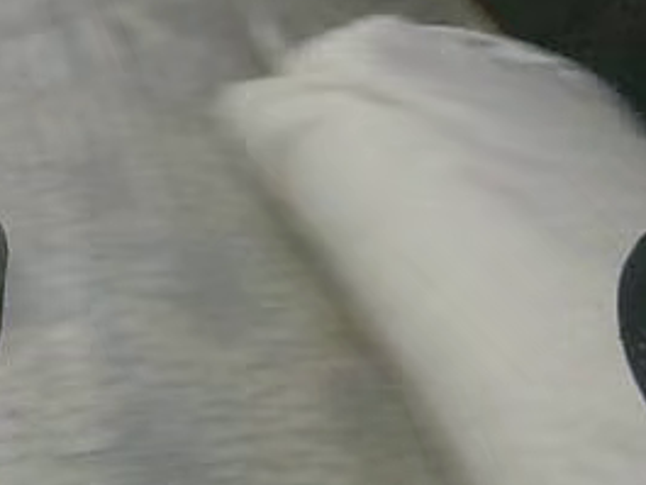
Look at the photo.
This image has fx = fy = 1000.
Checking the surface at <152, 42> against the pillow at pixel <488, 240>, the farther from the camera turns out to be the surface at <152, 42>.
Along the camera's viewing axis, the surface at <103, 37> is 95.7cm out.
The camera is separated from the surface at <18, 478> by 54.4cm.
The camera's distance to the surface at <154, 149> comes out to 83.7cm.
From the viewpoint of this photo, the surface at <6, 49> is 88.8cm away.
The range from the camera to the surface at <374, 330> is 67.7cm.
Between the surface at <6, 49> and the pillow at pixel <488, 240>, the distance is 51.9cm.
